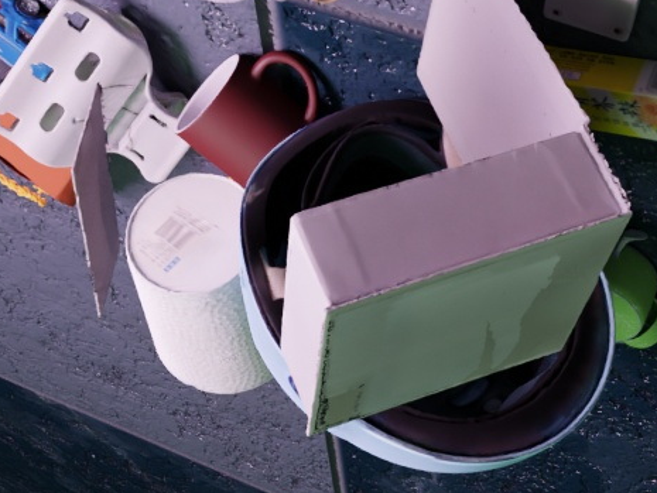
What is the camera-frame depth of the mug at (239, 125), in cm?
93.4
